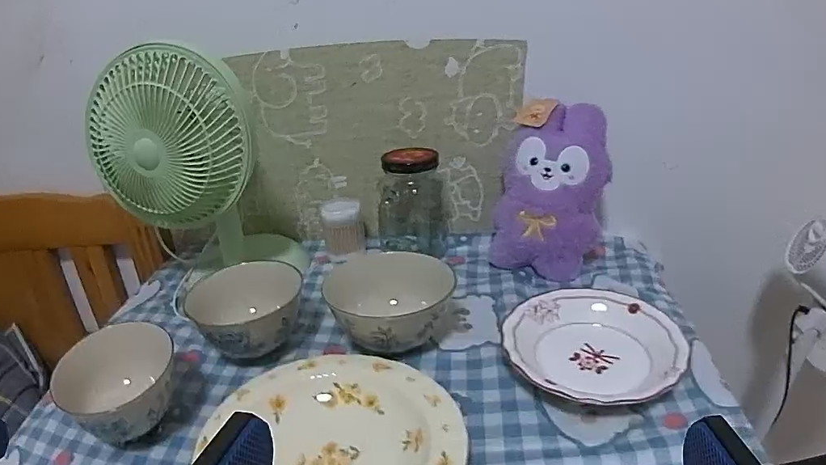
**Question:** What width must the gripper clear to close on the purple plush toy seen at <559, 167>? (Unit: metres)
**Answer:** It's about 0.118m across.

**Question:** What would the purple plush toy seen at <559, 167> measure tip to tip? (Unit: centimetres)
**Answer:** Looks like 21.7cm.

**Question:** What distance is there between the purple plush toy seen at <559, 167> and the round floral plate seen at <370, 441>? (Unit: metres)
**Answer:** They're about 0.379m apart.

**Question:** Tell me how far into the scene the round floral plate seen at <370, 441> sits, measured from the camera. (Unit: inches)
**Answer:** I'd say 14.6in.

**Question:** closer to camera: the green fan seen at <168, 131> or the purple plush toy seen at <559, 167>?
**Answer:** Closer: the green fan

